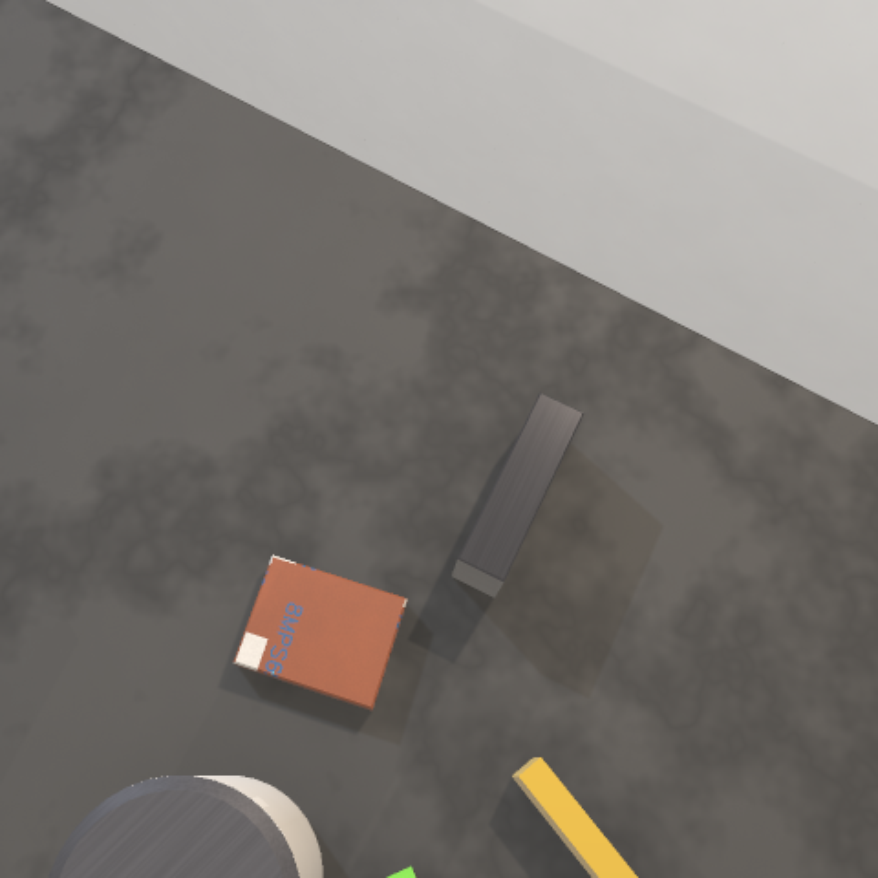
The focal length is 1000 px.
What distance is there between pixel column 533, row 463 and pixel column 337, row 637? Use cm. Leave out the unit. 10
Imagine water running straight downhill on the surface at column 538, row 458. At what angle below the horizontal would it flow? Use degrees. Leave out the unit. 0
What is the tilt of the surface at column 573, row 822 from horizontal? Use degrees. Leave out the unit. 1
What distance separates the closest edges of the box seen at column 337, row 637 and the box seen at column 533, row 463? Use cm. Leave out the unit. 2
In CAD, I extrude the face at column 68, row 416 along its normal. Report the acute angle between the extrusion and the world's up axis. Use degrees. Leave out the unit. 0
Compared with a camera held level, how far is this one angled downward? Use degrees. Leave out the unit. 71
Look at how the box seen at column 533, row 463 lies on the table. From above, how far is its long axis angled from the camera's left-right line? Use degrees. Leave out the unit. 64
